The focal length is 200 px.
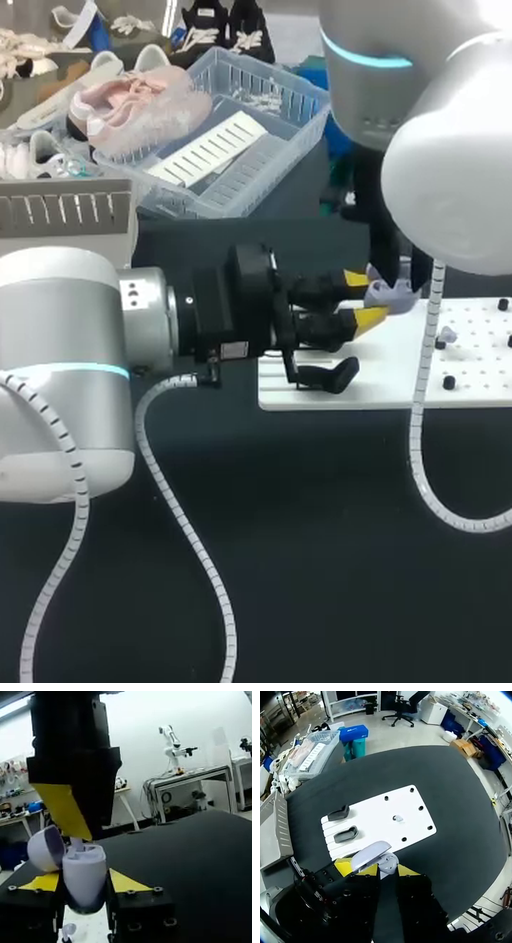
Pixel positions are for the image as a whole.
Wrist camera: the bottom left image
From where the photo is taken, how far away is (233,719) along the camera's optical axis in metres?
2.86

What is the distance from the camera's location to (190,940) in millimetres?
202

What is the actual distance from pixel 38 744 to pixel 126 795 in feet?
9.91

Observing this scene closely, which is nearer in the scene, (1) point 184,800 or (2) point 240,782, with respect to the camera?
(2) point 240,782

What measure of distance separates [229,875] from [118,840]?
395 mm

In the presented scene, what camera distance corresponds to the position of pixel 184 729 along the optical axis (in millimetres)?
2914

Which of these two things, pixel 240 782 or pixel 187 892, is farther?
pixel 240 782

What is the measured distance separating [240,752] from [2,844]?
4.37 metres

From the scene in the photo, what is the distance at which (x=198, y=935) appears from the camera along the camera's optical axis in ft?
0.68

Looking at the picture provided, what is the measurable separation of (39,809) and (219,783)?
9.149ft

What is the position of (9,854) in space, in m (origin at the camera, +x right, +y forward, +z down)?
(-1.684, 2.559, 0.606)

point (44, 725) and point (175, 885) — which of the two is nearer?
point (44, 725)

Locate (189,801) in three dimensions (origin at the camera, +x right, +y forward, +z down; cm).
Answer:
(102.3, 309.3, -22.1)

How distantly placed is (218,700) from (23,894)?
3810mm

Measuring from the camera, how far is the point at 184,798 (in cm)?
308.0

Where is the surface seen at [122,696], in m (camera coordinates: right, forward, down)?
(0.009, 2.823, -1.929)

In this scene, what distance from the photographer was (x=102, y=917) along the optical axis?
0.905 feet

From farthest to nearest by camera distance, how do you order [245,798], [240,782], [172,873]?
[245,798] → [240,782] → [172,873]

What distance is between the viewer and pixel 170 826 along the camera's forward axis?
64.6cm

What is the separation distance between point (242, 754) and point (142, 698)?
1.95m

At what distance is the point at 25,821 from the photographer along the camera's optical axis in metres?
2.58

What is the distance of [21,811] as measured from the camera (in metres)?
2.95

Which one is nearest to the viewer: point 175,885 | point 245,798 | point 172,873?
point 175,885
